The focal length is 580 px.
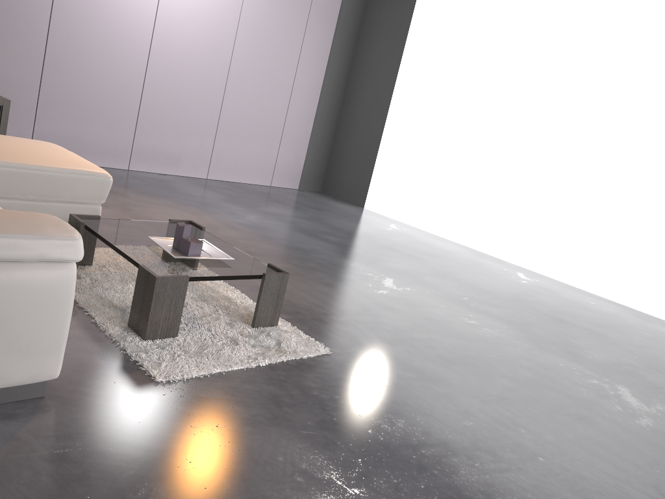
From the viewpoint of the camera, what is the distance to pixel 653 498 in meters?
2.06

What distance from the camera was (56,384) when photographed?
1.86m

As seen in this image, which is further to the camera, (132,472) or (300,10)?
(300,10)

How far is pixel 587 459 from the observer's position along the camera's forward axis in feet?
7.35

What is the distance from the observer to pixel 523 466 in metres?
2.07

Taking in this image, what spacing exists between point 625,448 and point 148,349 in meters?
2.00

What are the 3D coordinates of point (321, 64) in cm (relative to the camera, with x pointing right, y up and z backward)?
(-14, 208, -767)

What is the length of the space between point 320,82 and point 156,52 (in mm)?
2390

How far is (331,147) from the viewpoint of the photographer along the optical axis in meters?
8.26

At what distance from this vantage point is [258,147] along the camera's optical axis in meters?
7.33

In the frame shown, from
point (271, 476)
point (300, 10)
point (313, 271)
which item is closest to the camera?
point (271, 476)

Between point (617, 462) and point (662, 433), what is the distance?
0.56 meters

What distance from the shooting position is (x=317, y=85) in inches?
304

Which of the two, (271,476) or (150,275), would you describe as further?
(150,275)

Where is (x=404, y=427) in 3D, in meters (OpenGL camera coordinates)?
(0.27, -0.77, -2.13)

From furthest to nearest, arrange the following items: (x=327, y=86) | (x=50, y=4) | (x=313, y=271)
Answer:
(x=327, y=86), (x=50, y=4), (x=313, y=271)

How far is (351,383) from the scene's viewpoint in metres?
2.39

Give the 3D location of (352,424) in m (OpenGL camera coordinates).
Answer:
(0.07, -0.73, -2.07)

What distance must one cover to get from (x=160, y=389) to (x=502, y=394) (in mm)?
1554

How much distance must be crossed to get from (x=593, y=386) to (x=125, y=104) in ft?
16.6

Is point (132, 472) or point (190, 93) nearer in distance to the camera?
point (132, 472)

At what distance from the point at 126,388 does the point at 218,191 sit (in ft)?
14.7

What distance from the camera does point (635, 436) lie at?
256cm
